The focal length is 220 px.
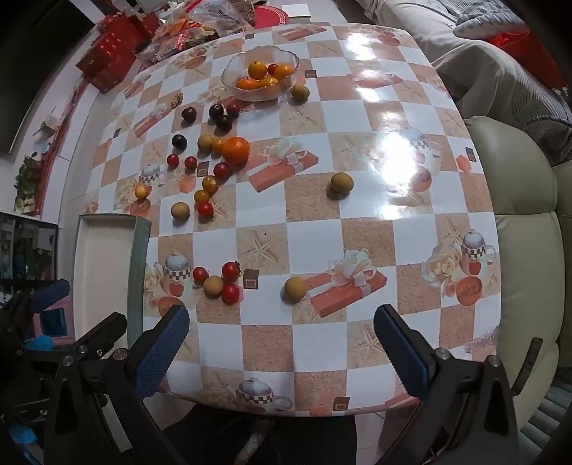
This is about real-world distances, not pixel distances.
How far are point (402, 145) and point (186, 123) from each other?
1.169 feet

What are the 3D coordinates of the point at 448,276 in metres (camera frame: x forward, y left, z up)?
(0.228, -0.223, -0.043)

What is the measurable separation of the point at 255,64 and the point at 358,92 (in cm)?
17.6

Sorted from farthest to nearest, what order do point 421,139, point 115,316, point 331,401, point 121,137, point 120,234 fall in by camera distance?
point 121,137 > point 120,234 > point 421,139 > point 331,401 > point 115,316

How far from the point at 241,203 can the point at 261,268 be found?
0.295ft

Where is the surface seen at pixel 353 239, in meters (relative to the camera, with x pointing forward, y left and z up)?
(0.257, -0.088, 0.006)

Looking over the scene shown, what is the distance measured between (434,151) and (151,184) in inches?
18.05

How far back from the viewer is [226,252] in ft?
0.924

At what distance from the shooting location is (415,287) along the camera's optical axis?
237 mm

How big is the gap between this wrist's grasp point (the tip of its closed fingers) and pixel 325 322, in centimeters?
14.6

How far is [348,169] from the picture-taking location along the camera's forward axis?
0.268 meters

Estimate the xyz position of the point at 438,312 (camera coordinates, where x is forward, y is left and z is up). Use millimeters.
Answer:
(225, -207, -89)

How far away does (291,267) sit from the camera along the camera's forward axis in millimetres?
267

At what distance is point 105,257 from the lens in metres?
0.317

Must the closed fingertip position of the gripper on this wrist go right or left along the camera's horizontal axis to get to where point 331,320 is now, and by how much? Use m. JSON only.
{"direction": "right", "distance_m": 0.060}

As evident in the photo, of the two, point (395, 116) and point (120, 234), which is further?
point (120, 234)

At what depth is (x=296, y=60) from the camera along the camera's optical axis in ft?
0.805

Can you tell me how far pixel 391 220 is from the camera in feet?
0.826

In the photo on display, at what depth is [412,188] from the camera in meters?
0.250

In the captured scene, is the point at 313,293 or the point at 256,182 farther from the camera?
the point at 256,182

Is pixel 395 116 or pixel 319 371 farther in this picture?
pixel 395 116

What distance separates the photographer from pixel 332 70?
29.1 centimetres

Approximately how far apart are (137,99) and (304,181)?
0.480 metres

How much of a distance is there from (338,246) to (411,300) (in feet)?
0.394

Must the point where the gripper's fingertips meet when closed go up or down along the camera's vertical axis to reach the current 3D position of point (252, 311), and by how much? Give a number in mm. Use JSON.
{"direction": "down", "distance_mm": 49}

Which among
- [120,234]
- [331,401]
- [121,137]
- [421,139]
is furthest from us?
[121,137]

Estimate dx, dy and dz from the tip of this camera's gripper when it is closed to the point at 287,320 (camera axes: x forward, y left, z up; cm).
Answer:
(13.0, -0.7, -5.7)
